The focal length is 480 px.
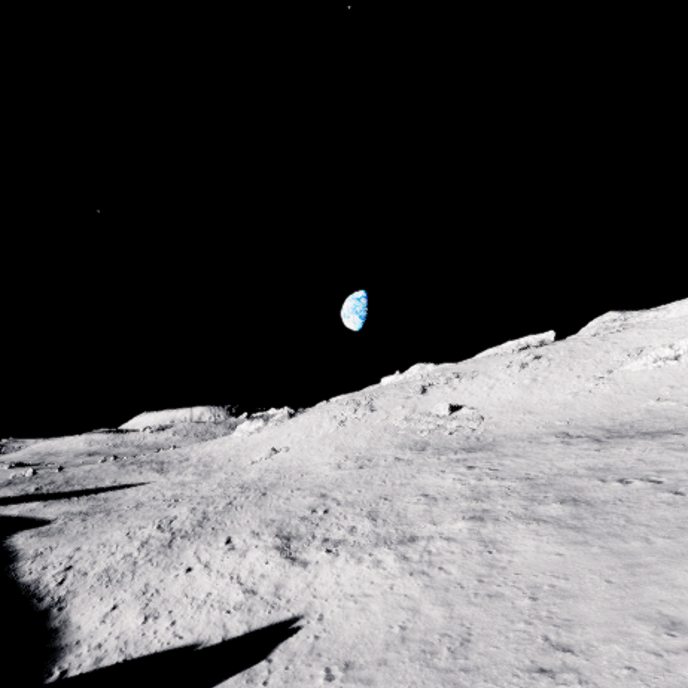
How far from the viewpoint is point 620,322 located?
6421cm

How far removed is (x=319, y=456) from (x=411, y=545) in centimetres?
3105

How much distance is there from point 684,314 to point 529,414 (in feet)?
90.0

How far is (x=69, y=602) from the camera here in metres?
21.3

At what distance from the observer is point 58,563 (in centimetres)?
2701

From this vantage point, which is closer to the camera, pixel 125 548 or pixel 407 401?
pixel 125 548

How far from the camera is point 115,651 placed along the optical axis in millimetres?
15678

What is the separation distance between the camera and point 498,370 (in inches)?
2354

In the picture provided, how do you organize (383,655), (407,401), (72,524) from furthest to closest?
1. (407,401)
2. (72,524)
3. (383,655)

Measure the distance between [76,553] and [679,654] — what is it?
105 ft

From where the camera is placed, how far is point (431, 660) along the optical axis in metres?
10.6

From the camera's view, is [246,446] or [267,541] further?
[246,446]

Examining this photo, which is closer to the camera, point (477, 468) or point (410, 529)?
point (410, 529)

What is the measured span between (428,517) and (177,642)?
12.7 meters

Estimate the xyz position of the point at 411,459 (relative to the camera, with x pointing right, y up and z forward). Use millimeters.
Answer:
(5552, -9907, 38984)

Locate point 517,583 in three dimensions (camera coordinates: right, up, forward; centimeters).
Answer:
(520, -730, 1392)

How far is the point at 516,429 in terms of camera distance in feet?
139

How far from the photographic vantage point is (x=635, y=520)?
53.6 ft

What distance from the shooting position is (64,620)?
19331 millimetres

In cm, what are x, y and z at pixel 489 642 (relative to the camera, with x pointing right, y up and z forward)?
(345, -718, 1082)

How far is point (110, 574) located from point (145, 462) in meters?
52.2

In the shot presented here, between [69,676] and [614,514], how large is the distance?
19.8 metres

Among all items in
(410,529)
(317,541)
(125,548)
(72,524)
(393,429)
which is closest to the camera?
(410,529)
